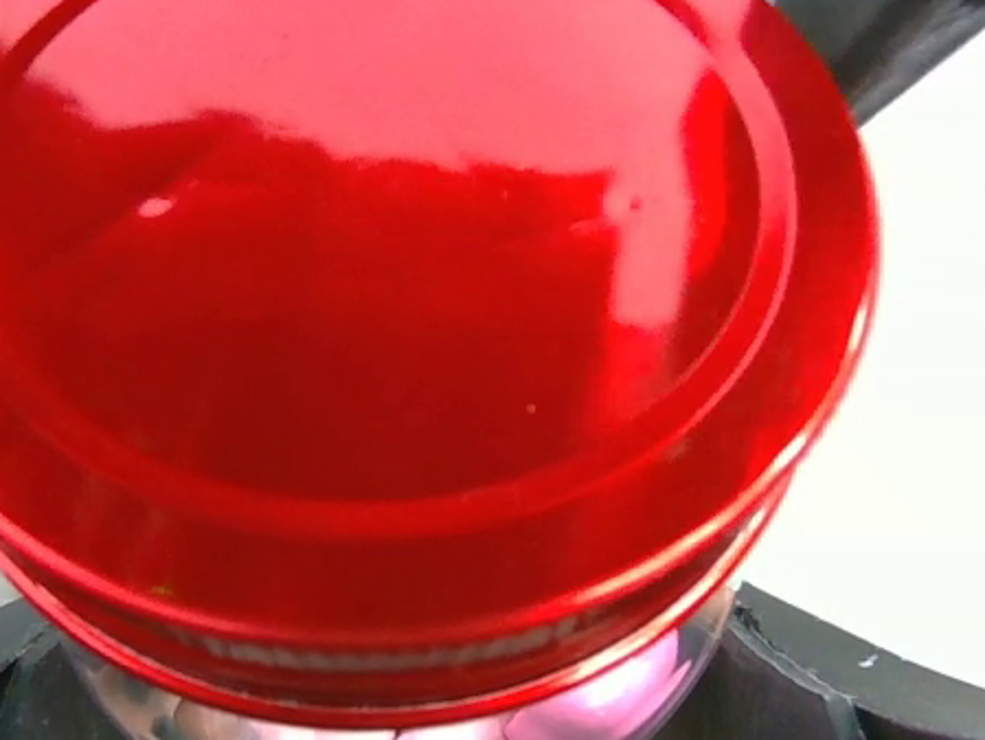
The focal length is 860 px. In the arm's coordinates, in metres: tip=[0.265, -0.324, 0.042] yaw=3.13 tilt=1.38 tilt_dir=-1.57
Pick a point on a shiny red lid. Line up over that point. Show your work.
Shiny red lid: pixel (365, 275)
Going straight down, the gripper lands at: (400, 539)
Error right in the image: about 0.007 m (measured in the arm's xy plane; from this camera angle, the point appears left of the landing spot)
Error up in the image: about -0.023 m (measured in the arm's xy plane; from this camera angle, the point appears above the landing spot)
Image right, in the arm's axes = (cos(yaw), sin(yaw)) = (cos(3.13), sin(3.13)) = (-1.000, 0.012)
Image up, in the arm's axes = (-sin(yaw), cos(yaw)) = (-0.012, -1.000)
Move = error right * image right + error up * image up = 0.007 * (-1.000, 0.012) + (-0.023) * (-0.012, -1.000) = (-0.007, 0.023) m
Target = tip + move = (0.265, -0.324) + (-0.007, 0.023) = (0.258, -0.301) m
Distance to move = sqrt((-0.007)^2 + 0.023^2) = 0.024 m
Lined up before moving (within 0.02 m)? 0.024 >= 0.02, so no
